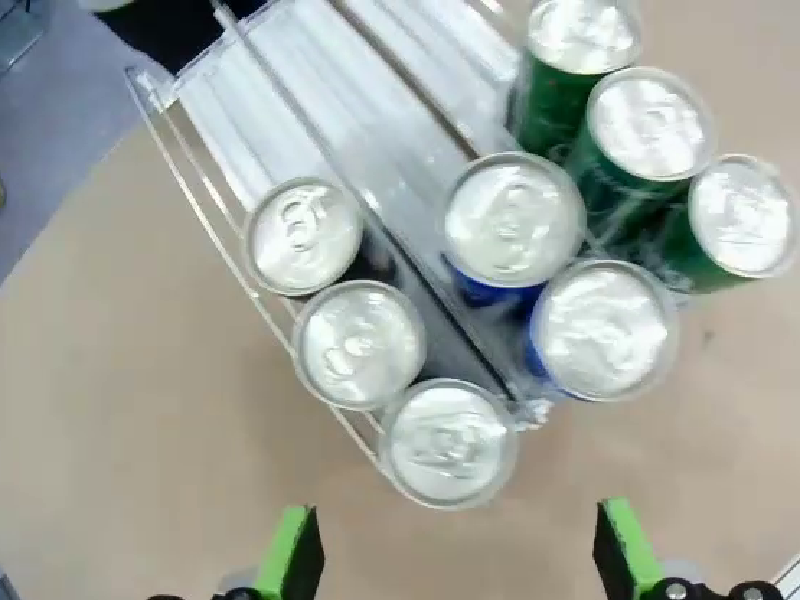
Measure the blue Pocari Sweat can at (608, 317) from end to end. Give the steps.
Actual size ~ 5.2 cm
Opposite edges: (582, 398), (627, 262)
Size in the image = sqrt((627 - 582)**2 + (398 - 262)**2) = 143 px
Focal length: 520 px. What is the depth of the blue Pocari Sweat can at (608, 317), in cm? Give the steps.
Distance from the camera = focal length * actual size / size in the image = 520 * 5.2 / 143 = 18.9 cm
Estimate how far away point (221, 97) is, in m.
0.331
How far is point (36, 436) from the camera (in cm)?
33.8
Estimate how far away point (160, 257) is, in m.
0.336
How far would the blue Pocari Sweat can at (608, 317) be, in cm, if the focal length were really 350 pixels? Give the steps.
Distance from the camera = focal length * actual size / size in the image = 350 * 5.2 / 143 = 12.7 cm
